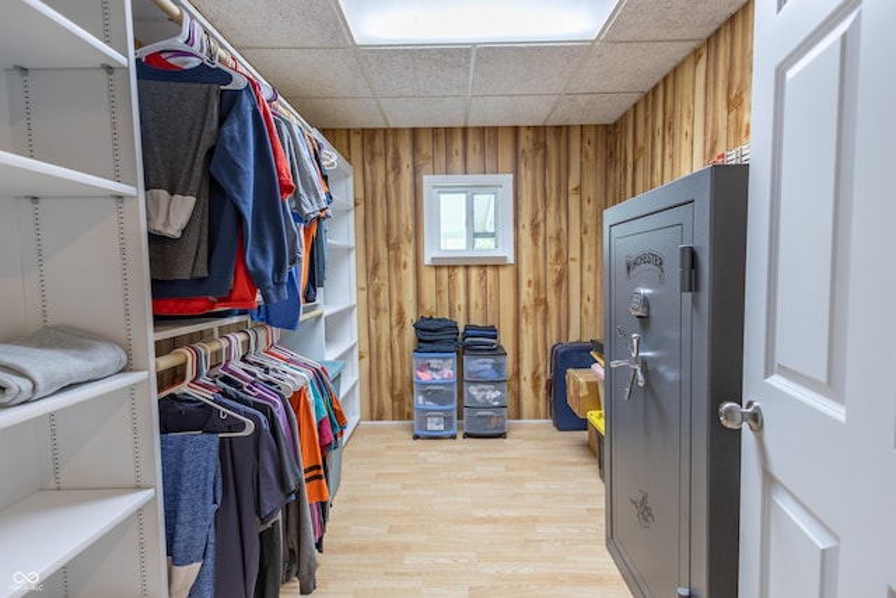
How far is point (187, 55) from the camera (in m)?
1.216
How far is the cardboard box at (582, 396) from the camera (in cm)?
272.9
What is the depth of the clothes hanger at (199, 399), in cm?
138.3
